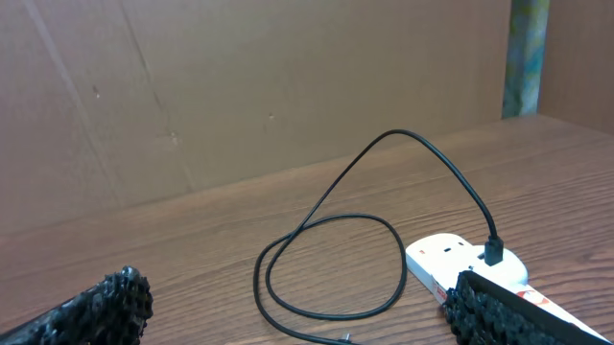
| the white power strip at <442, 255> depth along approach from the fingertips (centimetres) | 18 |
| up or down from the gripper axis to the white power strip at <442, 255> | down |
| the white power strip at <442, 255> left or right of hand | right |
